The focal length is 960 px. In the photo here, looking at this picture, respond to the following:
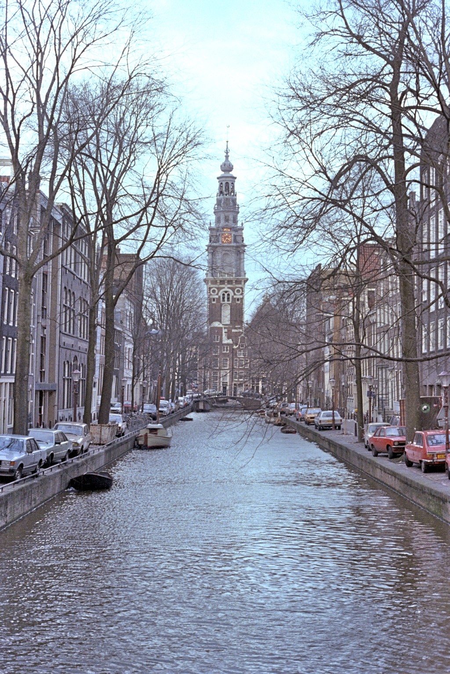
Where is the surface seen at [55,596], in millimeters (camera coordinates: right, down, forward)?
(-2987, 4576, 16922)

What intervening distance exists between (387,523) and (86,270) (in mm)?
55923

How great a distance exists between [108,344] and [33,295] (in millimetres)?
8941

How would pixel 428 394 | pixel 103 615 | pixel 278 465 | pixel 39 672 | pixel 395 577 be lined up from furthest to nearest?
pixel 428 394 → pixel 278 465 → pixel 395 577 → pixel 103 615 → pixel 39 672

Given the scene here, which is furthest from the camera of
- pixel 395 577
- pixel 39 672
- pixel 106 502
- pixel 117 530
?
pixel 106 502

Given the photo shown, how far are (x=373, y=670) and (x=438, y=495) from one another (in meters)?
13.5

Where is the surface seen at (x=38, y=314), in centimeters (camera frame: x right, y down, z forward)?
(-1136, -135, 5831)

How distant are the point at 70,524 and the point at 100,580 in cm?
705

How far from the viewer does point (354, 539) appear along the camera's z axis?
23250 millimetres

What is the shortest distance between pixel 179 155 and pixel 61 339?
2675 cm

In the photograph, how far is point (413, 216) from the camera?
2267 cm

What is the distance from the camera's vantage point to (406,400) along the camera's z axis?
3562 cm

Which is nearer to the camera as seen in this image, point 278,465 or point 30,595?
point 30,595

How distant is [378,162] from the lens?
845 inches

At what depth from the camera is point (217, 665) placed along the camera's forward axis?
12.8 meters

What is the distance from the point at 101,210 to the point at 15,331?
49.2 ft

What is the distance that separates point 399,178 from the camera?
87.9ft

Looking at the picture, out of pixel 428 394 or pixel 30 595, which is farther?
pixel 428 394

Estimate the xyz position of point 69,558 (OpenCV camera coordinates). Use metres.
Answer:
(-3.33, 4.75, 20.50)

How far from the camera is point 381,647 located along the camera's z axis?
13.8 metres

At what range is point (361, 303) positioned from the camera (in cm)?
5272

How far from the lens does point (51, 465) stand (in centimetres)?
3488

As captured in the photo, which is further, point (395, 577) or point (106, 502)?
point (106, 502)
